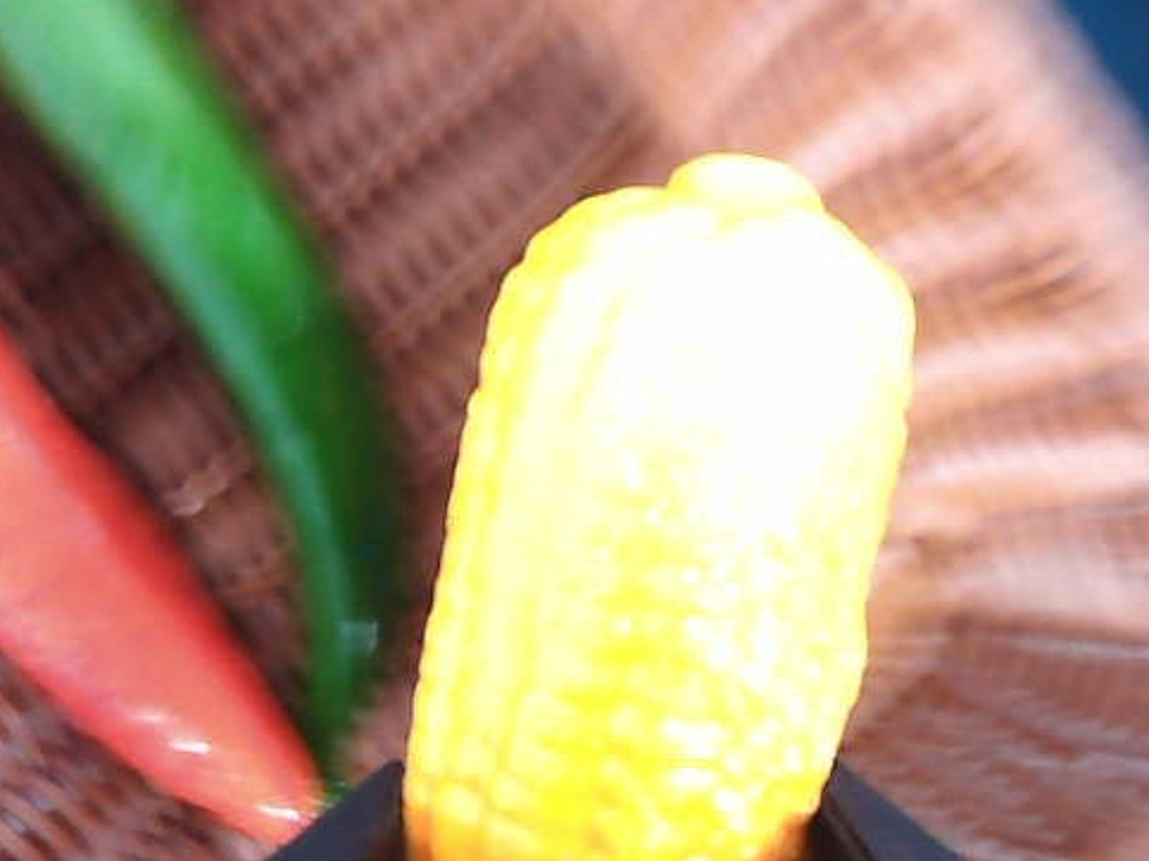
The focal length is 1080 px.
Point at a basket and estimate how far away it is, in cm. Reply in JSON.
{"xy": [1021, 550], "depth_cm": 19.0}
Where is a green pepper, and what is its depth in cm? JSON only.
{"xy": [234, 312], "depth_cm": 16.6}
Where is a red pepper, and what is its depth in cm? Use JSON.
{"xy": [22, 526], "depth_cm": 16.5}
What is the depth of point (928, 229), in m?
0.16
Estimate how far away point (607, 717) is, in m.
0.09
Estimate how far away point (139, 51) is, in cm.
15.8
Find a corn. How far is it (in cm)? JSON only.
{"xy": [650, 667], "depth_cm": 9.3}
